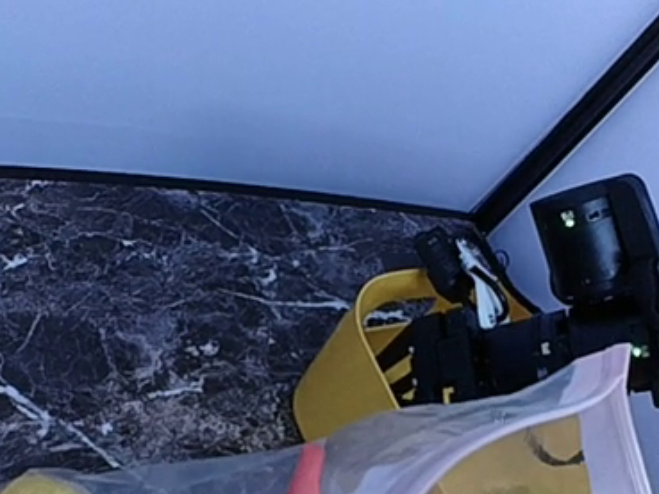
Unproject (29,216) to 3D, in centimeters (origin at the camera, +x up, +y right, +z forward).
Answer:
(2.8, -23.1, 43.6)

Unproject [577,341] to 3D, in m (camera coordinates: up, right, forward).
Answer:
(-0.053, 0.145, 0.334)

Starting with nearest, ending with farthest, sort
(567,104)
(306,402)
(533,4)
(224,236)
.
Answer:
1. (306,402)
2. (224,236)
3. (533,4)
4. (567,104)

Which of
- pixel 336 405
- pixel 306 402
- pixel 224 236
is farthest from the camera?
pixel 224 236

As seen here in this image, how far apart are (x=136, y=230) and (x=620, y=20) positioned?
593 millimetres

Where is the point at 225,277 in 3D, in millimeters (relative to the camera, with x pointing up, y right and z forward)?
(-25, -86, 506)

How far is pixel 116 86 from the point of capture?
475mm

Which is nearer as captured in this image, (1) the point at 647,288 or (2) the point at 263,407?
(1) the point at 647,288

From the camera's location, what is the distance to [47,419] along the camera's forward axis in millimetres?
341

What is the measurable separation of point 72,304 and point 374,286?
21.3cm

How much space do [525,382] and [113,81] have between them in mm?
385

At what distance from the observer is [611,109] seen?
0.743 m

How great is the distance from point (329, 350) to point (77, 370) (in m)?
0.169

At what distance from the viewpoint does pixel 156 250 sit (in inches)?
19.05

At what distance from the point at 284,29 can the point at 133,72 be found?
0.432 ft

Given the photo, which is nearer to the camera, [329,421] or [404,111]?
[329,421]

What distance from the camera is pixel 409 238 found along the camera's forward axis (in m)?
0.699

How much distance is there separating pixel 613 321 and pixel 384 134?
1.272 feet

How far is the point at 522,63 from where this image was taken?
0.652 meters

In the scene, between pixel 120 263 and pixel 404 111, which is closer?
pixel 120 263

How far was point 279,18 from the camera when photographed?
0.492 m

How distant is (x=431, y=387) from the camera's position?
1.188 ft

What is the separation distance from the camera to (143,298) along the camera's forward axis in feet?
1.461
